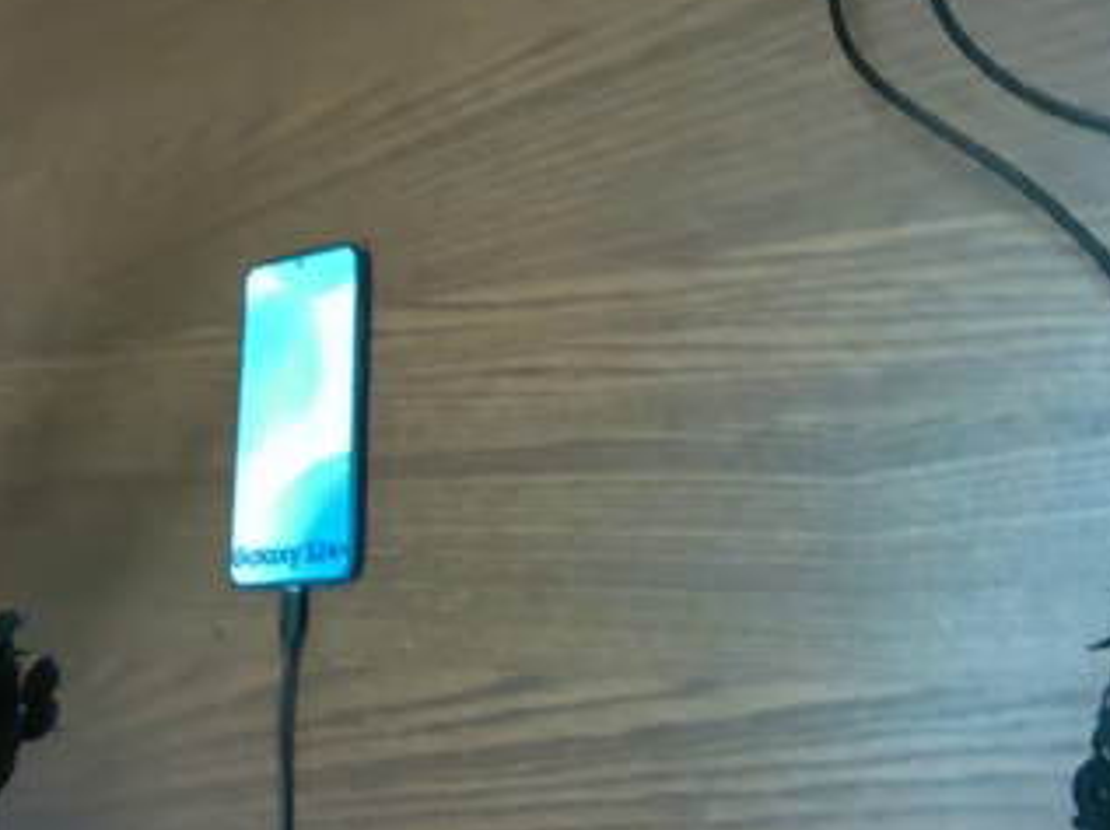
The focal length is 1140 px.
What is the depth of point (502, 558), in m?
0.473
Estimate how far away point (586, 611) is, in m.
0.448
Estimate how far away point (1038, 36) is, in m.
0.422
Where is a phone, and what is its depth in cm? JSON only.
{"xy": [306, 327], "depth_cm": 55.1}
